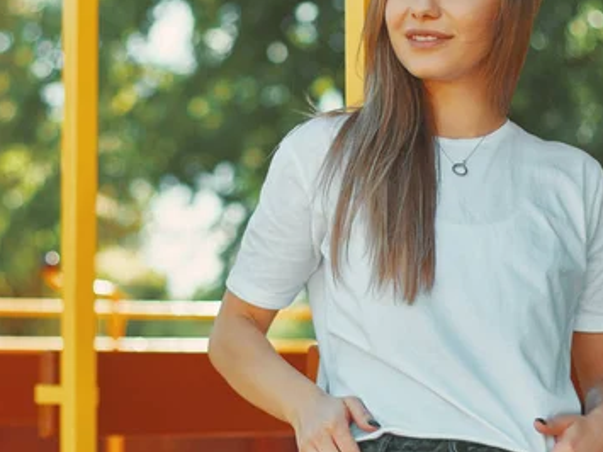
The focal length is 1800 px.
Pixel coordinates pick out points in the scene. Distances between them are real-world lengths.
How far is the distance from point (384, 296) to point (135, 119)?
12678mm

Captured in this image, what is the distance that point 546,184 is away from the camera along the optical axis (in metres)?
2.38

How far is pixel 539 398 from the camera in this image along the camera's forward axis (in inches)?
87.4

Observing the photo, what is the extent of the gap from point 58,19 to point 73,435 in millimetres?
11715

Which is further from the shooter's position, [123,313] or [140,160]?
[140,160]

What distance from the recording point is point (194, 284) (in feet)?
70.7

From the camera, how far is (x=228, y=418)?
15.8 ft

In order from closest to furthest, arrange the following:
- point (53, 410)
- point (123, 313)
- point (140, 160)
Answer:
1. point (53, 410)
2. point (123, 313)
3. point (140, 160)

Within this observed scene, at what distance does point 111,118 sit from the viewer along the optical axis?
15.4m

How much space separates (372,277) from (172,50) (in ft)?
44.1

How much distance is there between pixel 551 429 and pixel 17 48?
15890mm

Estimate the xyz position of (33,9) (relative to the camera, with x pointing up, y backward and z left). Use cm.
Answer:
(233, -1927, 289)

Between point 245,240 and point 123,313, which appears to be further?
point 123,313

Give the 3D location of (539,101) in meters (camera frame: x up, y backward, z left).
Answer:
(0.89, -12.75, -1.69)

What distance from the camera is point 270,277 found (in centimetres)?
238

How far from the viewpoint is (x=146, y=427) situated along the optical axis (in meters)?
4.46

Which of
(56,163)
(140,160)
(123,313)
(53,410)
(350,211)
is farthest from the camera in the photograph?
(56,163)

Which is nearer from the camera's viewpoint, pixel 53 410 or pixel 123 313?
pixel 53 410

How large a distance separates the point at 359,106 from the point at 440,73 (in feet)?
0.67

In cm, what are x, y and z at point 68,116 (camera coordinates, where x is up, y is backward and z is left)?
(26, -421, 55)

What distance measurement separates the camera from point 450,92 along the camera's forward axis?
242 centimetres

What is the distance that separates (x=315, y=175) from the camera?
2361mm

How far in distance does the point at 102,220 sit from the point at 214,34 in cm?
768
